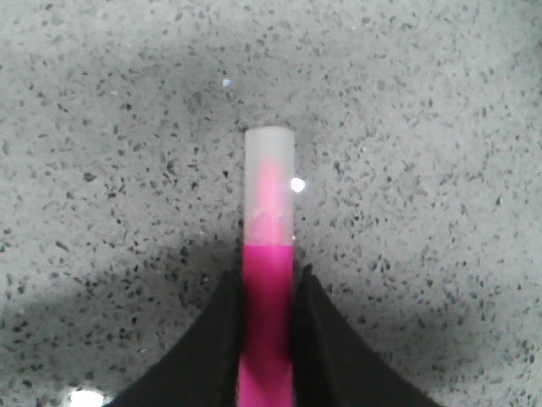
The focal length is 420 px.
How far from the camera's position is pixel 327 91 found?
141 millimetres

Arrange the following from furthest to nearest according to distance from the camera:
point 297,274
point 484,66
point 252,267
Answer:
point 484,66 > point 297,274 > point 252,267

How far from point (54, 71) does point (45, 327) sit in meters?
0.077

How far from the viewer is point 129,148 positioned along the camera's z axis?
0.428ft

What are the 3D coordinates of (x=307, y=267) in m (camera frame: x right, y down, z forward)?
(0.011, 0.026, 0.132)

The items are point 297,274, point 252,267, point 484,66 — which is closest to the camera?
point 252,267

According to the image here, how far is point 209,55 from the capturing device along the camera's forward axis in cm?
13.7

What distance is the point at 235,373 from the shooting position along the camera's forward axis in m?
0.084

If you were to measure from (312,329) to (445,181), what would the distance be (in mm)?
82

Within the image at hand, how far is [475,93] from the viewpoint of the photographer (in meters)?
0.147

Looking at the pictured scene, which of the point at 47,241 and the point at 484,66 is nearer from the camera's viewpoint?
the point at 47,241

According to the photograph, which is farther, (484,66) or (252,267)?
(484,66)

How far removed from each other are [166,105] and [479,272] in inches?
4.58

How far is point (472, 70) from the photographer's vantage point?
0.487 ft

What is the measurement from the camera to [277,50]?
140 millimetres

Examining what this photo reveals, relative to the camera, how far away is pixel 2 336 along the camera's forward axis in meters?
0.120

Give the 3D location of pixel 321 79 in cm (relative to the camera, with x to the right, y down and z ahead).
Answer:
(1.7, -3.6, 14.1)

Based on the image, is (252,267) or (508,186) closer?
(252,267)

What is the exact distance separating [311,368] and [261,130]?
64 millimetres

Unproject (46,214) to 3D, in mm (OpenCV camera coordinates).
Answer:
(-67, 8, 125)

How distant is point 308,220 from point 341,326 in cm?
5.2

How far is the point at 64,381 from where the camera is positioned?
121mm

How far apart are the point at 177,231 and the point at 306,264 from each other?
42 millimetres
